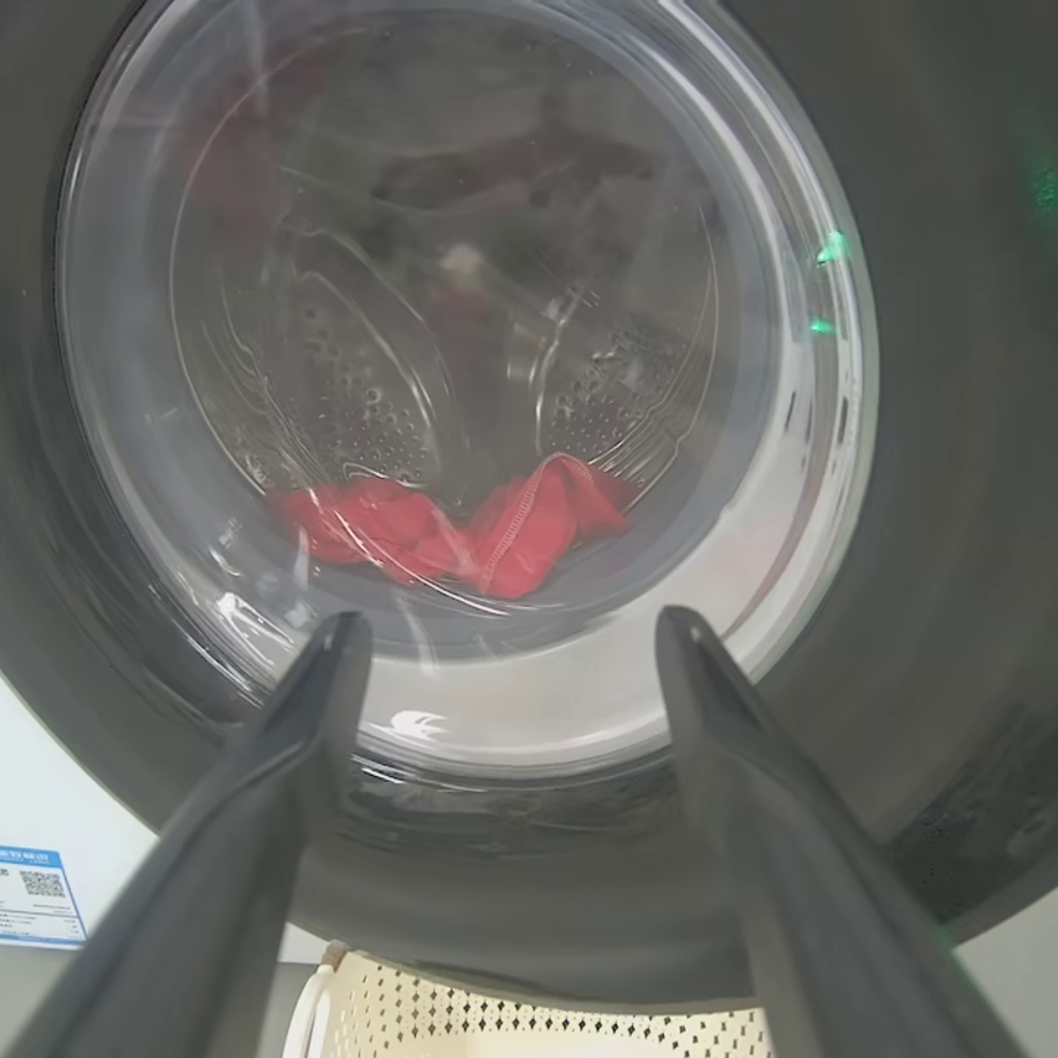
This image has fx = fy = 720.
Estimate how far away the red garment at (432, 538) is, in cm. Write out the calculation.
True span ≈ 18.6 cm
Edge pixels: (311, 553), (621, 515)
Apparent span = sqrt((621 - 311)^2 + (553 - 515)^2) = 312 px
Distance = focal length * true span / apparent span = 720 * 18.6 / 312 = 42.9 cm
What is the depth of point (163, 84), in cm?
27.5
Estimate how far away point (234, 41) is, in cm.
26.8
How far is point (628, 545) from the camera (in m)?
0.40
